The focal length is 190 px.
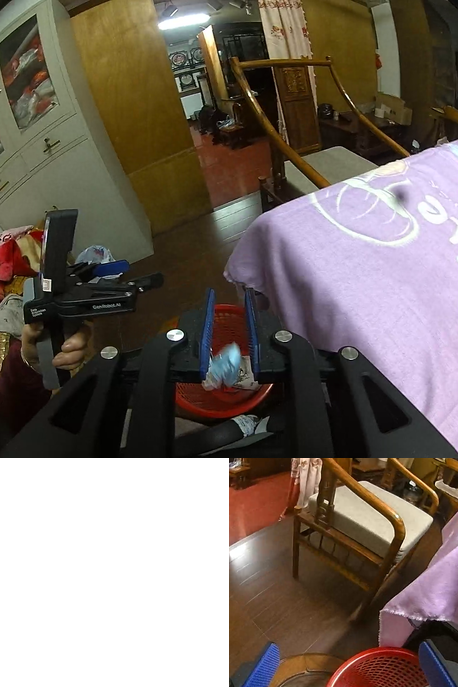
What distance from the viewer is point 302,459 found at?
1.366 m

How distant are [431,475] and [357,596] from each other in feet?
6.095

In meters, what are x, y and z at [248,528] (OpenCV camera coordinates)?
(-0.853, -0.407, 1.545)

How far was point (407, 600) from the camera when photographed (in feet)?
0.677

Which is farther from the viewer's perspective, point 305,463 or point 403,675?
point 305,463

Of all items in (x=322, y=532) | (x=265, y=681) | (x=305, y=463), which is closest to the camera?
(x=265, y=681)

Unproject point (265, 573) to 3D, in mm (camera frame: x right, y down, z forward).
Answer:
(-461, 0, 1068)

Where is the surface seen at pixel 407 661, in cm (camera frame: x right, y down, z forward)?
(10.3, 14.1, 27.2)

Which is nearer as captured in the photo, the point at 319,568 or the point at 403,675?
the point at 403,675

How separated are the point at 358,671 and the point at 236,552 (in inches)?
47.61

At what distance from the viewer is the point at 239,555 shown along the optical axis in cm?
115.6

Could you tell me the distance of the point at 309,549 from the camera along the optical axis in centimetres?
84.1

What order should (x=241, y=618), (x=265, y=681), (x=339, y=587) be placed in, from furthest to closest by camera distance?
(x=339, y=587)
(x=241, y=618)
(x=265, y=681)

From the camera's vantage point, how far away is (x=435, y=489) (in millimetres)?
1897

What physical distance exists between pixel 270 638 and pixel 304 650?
16.9 centimetres

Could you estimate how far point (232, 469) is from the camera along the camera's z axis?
2.256m

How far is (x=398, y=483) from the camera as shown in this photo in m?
2.117

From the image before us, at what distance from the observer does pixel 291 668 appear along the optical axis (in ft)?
1.264

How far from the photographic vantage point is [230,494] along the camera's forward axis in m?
2.054

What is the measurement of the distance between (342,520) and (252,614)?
2.031ft

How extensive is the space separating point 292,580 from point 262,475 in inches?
97.54

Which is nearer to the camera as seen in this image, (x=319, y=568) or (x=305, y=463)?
(x=319, y=568)

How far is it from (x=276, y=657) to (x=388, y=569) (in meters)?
0.574
